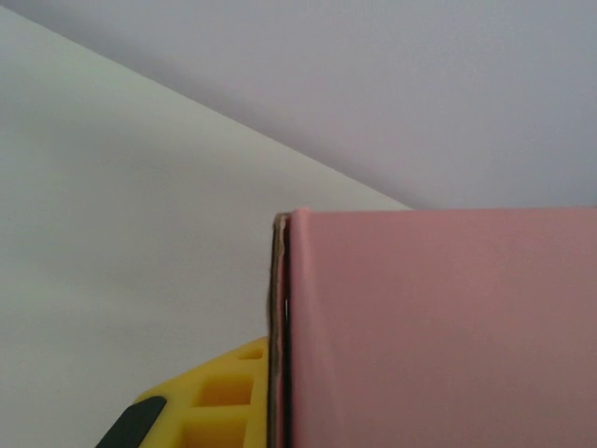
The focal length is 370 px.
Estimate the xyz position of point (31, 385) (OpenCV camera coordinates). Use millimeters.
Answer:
(-141, 86, 193)

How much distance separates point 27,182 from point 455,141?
510 millimetres

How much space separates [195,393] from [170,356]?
0.656ft

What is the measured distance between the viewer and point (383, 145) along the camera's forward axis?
20.69 inches

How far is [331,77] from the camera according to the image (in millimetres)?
434

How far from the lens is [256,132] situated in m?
0.434

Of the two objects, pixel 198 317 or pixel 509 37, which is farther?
pixel 509 37

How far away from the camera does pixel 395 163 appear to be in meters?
0.557

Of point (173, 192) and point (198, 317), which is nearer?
point (198, 317)

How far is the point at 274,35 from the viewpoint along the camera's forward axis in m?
0.388

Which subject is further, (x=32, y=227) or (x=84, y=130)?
(x=84, y=130)

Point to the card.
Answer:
(438, 327)

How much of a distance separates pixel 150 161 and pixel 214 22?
167mm

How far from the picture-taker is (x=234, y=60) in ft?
1.340

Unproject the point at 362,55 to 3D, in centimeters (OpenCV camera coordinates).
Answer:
(7.6, -19.1, 41.3)

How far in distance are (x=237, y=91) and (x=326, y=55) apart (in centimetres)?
11.3

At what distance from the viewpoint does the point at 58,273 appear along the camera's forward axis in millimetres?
229

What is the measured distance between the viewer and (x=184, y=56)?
40.2 centimetres
